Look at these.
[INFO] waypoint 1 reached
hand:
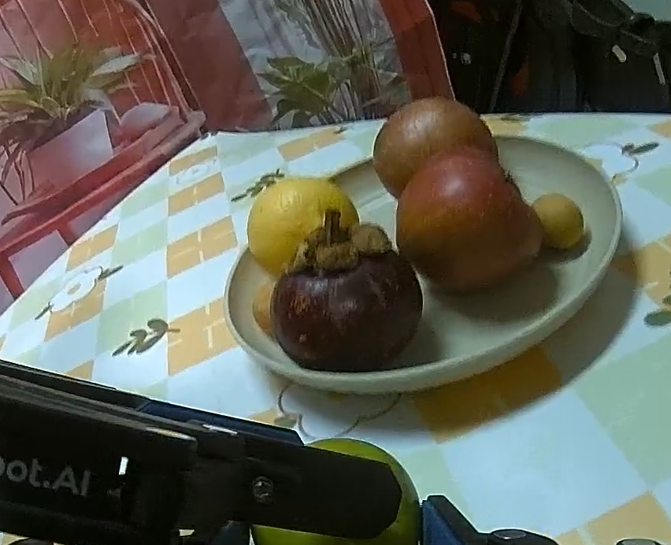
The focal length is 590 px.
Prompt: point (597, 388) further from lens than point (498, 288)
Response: No

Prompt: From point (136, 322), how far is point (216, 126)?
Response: Around 68.0 cm

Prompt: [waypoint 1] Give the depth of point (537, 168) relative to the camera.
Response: Around 30.2 cm

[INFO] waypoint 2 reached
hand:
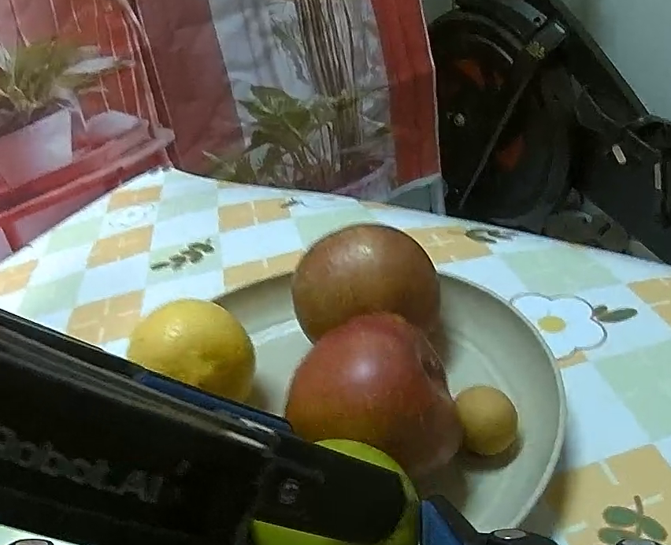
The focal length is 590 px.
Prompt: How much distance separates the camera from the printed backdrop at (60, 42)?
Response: Around 75.2 cm

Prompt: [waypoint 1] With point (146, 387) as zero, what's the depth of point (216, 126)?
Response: Around 67.4 cm

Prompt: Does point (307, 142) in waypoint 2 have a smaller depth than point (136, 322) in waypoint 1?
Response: No

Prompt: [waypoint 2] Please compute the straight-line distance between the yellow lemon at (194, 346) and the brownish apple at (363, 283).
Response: Around 7.2 cm

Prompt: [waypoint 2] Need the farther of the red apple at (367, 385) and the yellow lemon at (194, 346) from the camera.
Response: The yellow lemon

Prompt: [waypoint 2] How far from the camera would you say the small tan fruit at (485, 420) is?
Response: Around 20.1 cm

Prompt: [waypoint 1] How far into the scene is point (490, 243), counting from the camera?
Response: Around 22.7 cm

